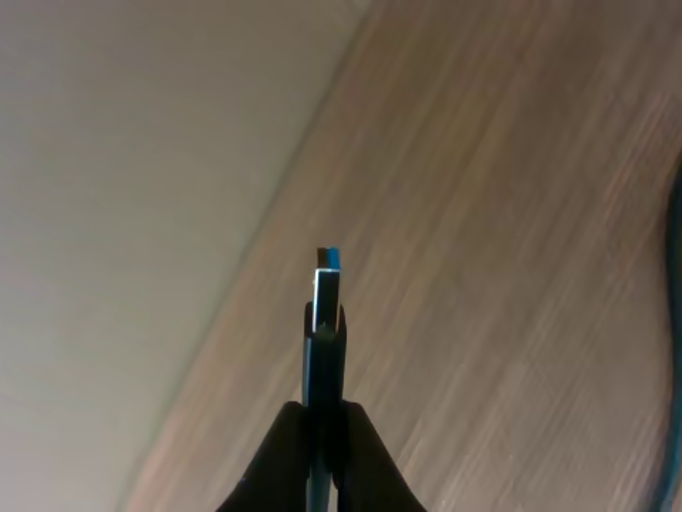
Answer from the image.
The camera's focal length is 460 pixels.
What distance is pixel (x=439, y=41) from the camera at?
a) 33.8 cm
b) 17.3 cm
a) 33.8 cm
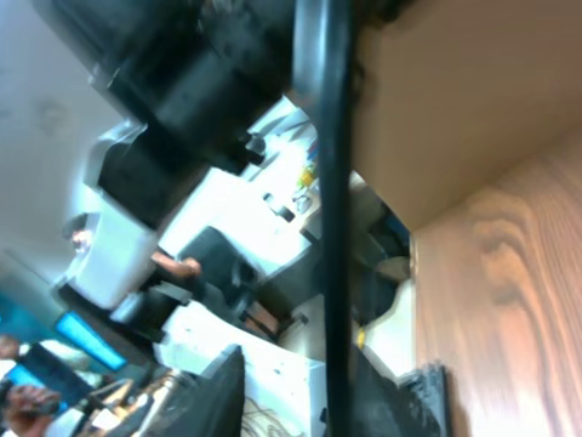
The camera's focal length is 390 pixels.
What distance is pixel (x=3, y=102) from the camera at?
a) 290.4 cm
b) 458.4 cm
a) 290.4 cm
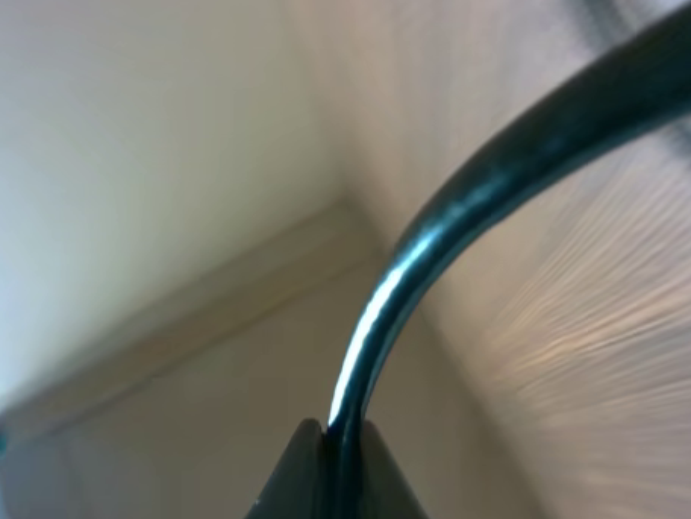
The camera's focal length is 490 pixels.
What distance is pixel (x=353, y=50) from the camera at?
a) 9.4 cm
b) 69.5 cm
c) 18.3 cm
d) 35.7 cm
d) 35.7 cm
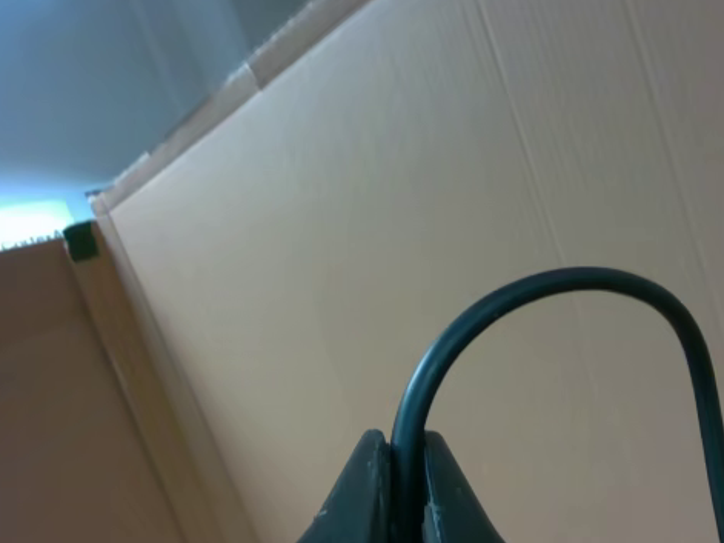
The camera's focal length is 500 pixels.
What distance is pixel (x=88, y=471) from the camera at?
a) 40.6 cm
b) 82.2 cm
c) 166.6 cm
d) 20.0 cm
b) 82.2 cm
